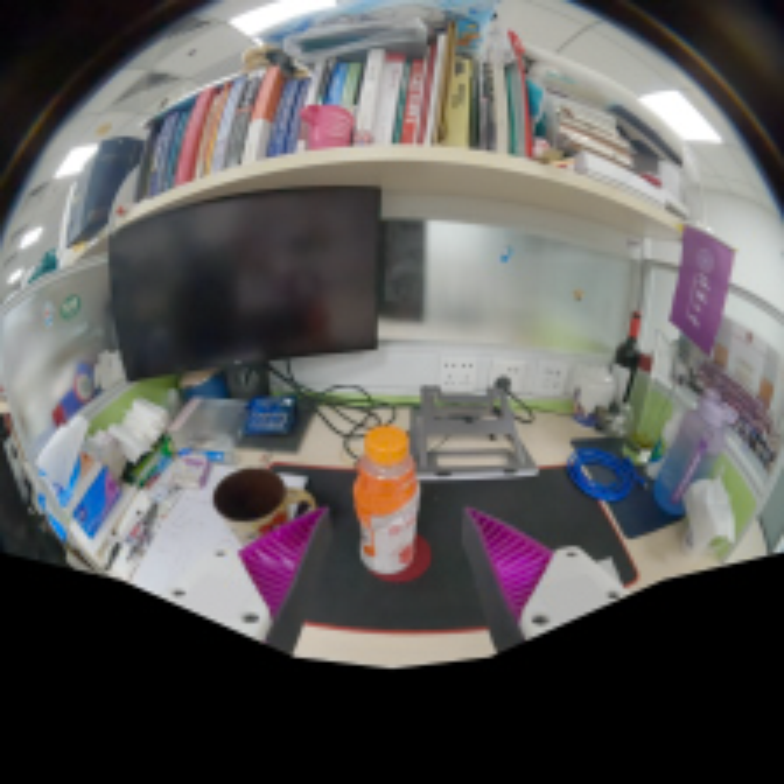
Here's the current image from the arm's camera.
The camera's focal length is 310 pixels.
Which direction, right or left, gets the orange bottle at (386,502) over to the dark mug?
left
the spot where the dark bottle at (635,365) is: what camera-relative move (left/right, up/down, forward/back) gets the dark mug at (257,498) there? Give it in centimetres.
74.8 centimeters right / 19.9 centimeters up / 20.0 centimeters forward
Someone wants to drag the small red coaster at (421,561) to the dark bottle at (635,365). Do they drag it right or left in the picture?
right
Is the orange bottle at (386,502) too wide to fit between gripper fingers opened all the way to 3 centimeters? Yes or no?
yes
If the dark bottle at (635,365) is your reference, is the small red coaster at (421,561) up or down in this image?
down
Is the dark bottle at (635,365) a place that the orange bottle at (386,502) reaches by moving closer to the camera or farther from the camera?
farther
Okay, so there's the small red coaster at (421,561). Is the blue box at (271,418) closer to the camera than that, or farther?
farther
